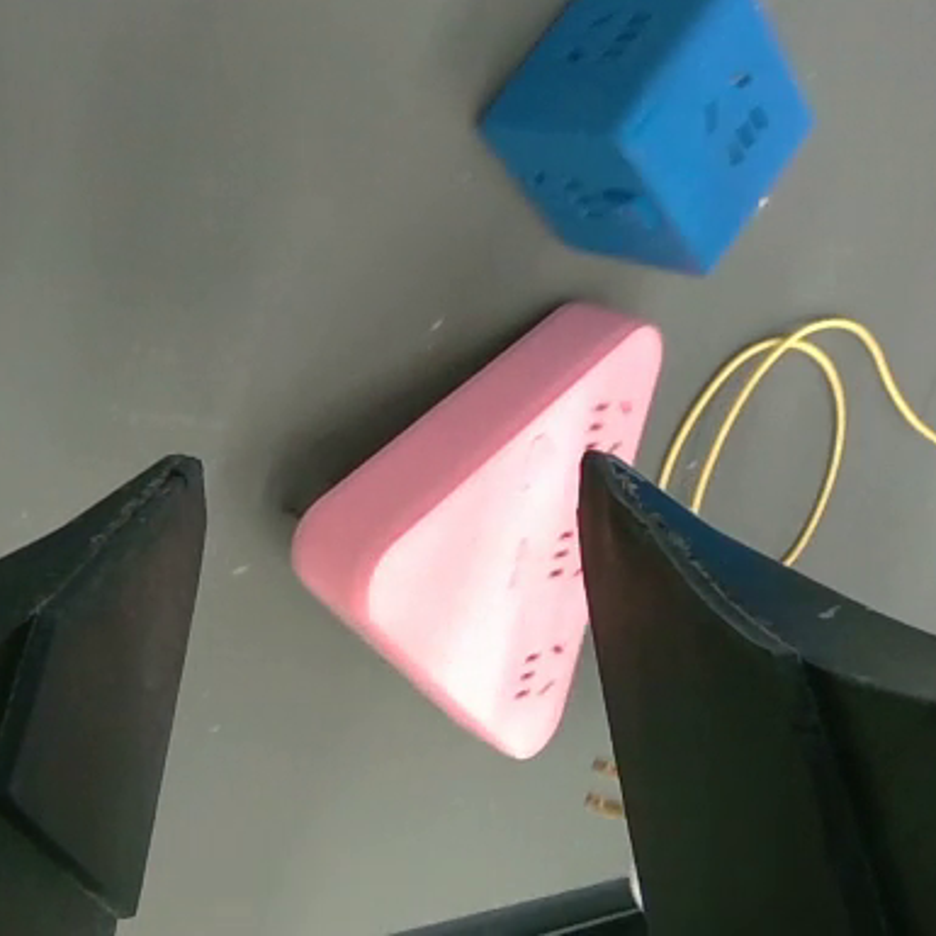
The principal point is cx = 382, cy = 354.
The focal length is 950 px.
Q1. What is the position of the blue cube socket expressed in the camera frame? Axes: x right, y down, z forward. Answer in centimeters.
A1. (6.8, -6.0, 23.7)

